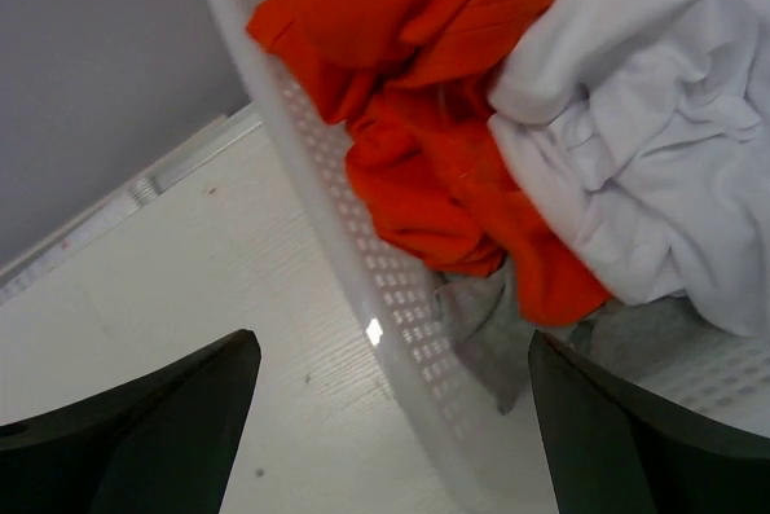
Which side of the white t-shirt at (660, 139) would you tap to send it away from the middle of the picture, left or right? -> left
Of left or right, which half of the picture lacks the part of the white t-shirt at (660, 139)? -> left
